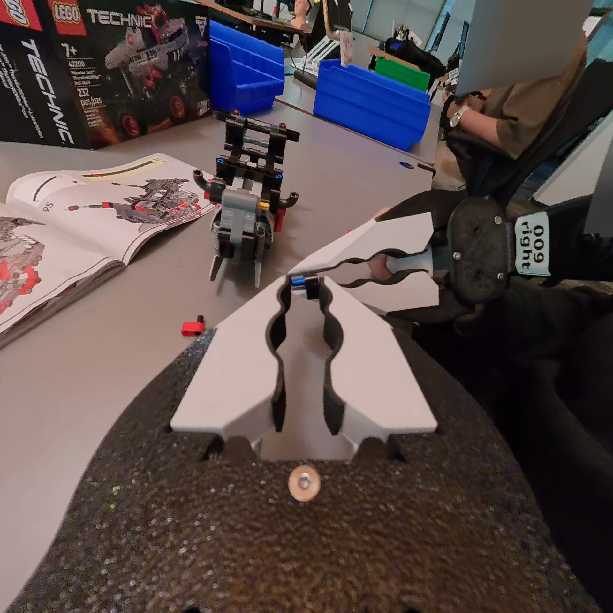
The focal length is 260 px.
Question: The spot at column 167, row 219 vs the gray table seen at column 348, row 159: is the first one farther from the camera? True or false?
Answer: False.

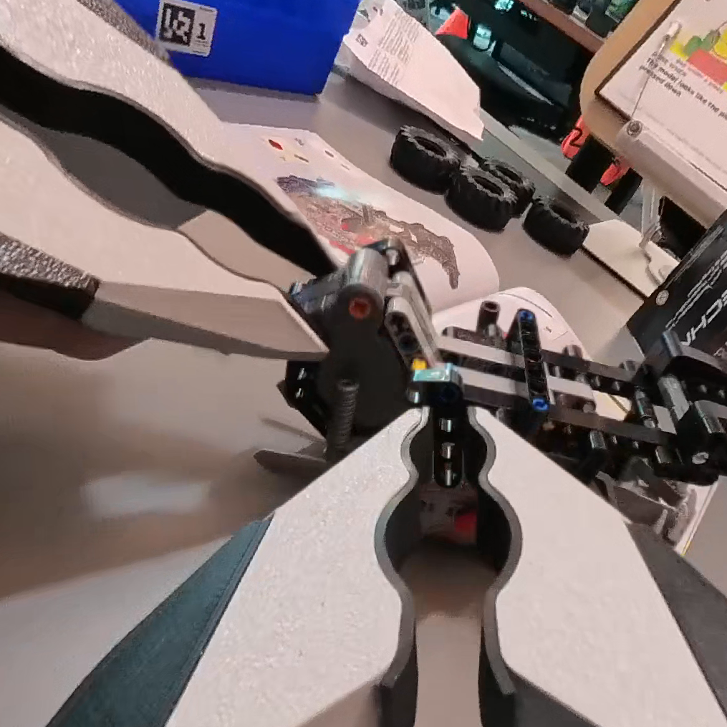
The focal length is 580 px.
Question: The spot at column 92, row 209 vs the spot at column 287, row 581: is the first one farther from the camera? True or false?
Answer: True.

